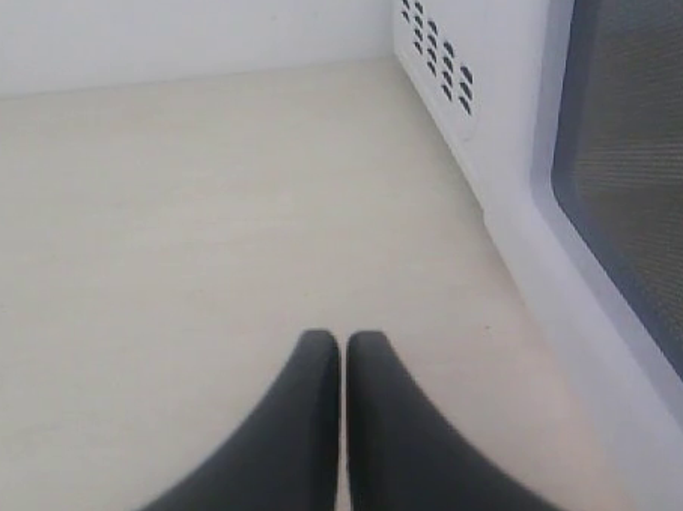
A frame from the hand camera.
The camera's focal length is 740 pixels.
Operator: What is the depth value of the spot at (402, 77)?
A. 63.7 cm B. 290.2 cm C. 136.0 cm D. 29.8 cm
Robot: A
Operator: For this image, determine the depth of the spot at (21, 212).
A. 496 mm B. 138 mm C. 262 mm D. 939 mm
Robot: A
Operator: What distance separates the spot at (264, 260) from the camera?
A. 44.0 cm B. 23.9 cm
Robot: A
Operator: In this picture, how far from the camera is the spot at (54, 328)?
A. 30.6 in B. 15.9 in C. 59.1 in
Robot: B
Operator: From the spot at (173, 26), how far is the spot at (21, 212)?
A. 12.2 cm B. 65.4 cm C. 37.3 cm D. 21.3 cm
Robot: D
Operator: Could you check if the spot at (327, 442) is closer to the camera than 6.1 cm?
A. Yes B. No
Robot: B
